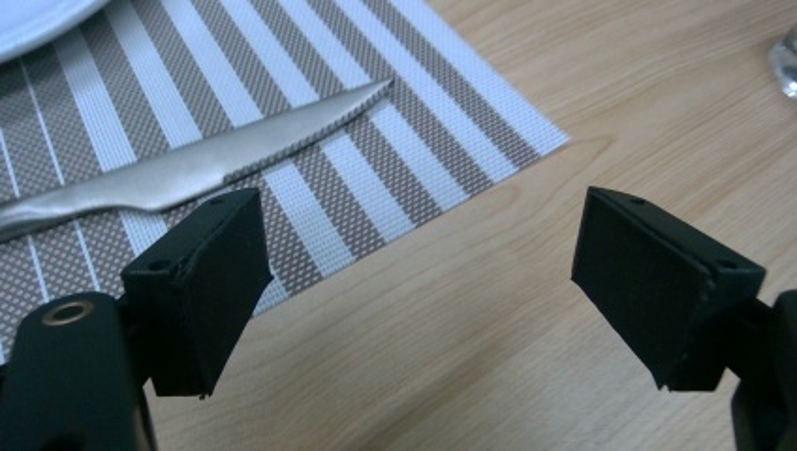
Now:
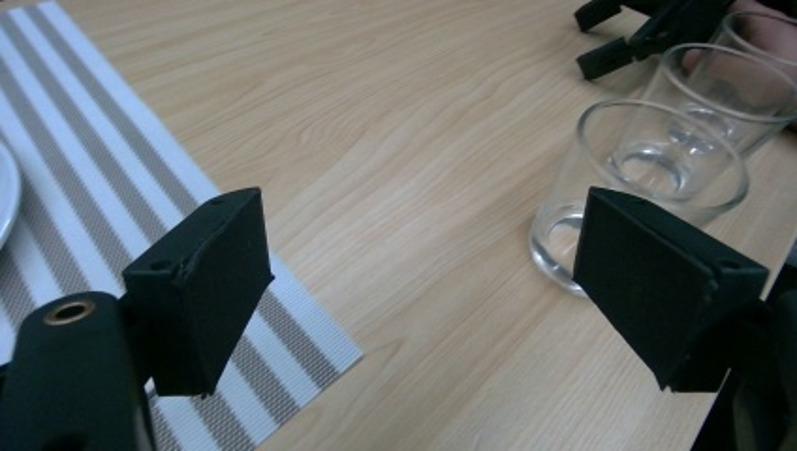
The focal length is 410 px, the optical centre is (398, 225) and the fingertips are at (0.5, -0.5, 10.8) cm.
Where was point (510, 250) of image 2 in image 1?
[744, 69]
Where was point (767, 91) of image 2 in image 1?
out of view
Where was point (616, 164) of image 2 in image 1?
out of view
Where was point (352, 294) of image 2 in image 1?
[549, 81]
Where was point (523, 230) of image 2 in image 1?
[761, 51]
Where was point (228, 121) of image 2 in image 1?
out of view
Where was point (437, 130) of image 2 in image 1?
out of view
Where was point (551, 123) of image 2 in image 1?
out of view
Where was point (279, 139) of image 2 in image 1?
out of view
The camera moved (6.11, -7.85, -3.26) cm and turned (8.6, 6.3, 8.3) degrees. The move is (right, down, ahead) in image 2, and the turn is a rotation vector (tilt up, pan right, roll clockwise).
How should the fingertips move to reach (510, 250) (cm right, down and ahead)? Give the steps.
Same point in image 1: (744, 69)
Lens distortion: small
With the camera's turn undone = (744, 69) rotated by (-8.6, -6.3, -8.3) degrees = (641, 106)
Disparity in y = 106 - 250 = -144 px
Pixels from centre = 106 - 225 = -119 px
Depth = (focal length * move down - pixels from centre * move ahead) / disparity = (410 * (-7.85) - (-119) * (-3.26)) / (-144) = (-3218.5 - 387.94) / (-144) = -3606.44 / (-144) = 25.0 cm
Right of the camera = (x - centre x) * depth / focal length = (510 - 398) * 25.0 / 410 = 6.8 cm
Down from the camera = (y - centre y) * depth / focal length = (250 - 225) * 25.0 / 410 = 1.5 cm
From the fingertips = (right, down, depth) - fingertips = (6.8, 1.5, 25.0) - (0.5, -0.5, 10.8) = (6.3, 2.0, 14.2) cm
Between the fingers? no
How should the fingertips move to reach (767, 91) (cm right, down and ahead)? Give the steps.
Same point in image 1: out of view, so can't triangulate
Estimated depth: about 23.8 cm
Right of the camera: about 21.7 cm
Down from the camera: about -7.9 cm
From the fingertips = (right, down, depth) - fingertips = (21.7, -7.9, 23.8) - (0.5, -0.5, 10.8) = (21.2, -7.4, 13.0) cm
Between the fingers? no
